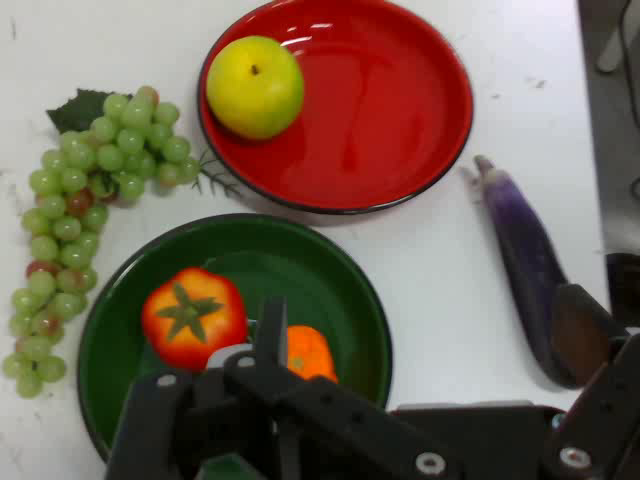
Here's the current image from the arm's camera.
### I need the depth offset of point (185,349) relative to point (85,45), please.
about -0.169 metres

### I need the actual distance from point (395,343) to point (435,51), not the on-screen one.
about 0.266 metres

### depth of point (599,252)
about 0.500 metres

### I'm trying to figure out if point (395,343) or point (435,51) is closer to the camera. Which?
point (395,343)

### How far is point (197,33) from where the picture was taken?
about 0.586 metres

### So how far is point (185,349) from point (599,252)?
about 0.338 metres

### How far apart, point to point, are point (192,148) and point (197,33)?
about 0.132 metres

